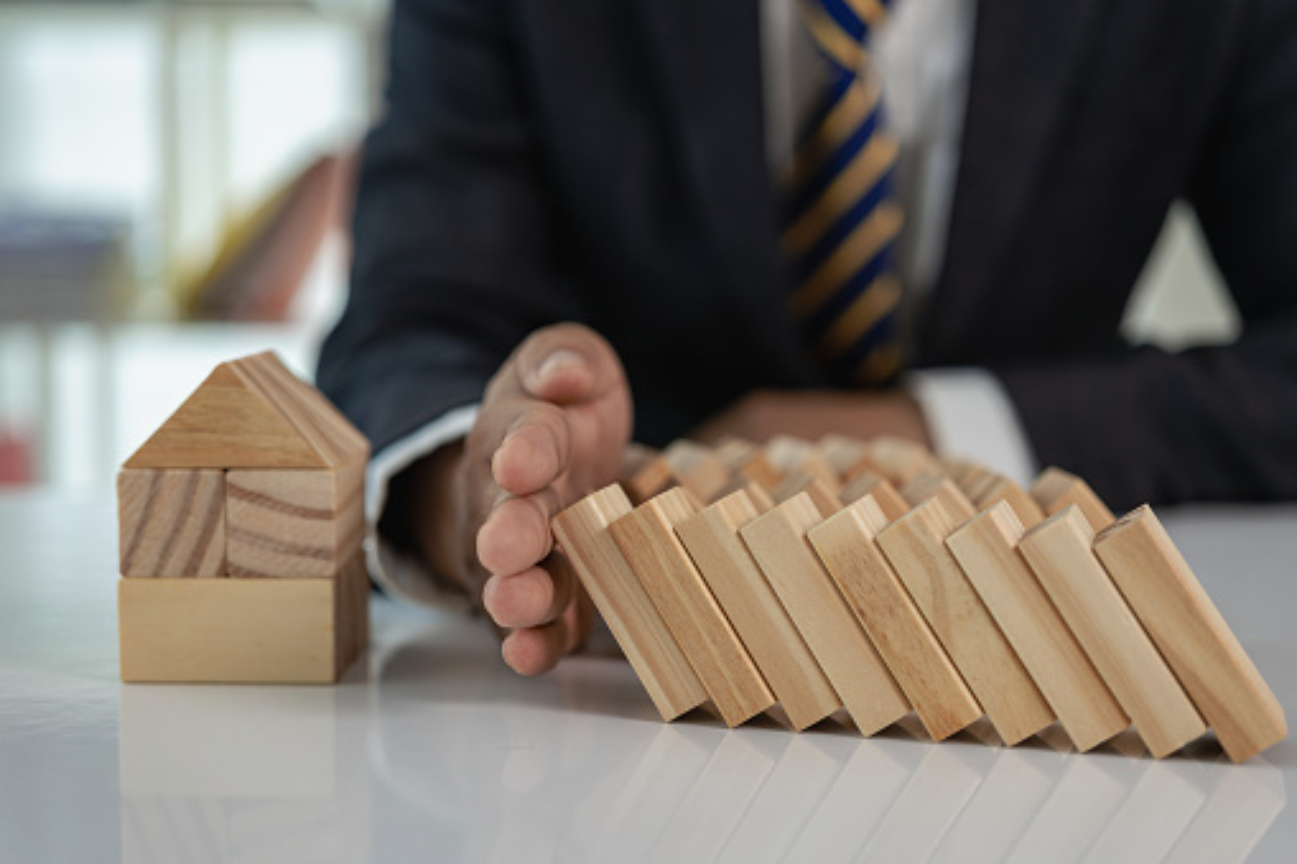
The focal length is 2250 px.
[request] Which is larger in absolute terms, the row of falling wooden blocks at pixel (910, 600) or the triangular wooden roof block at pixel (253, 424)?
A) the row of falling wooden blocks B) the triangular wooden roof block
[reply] A
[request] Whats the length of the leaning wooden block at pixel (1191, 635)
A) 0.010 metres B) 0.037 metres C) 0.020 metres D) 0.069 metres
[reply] D
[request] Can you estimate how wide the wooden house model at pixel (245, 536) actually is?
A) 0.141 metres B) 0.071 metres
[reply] B
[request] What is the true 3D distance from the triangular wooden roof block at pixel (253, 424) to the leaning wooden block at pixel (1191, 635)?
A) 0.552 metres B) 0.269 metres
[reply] B
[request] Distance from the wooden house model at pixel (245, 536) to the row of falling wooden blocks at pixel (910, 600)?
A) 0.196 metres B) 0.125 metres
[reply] A
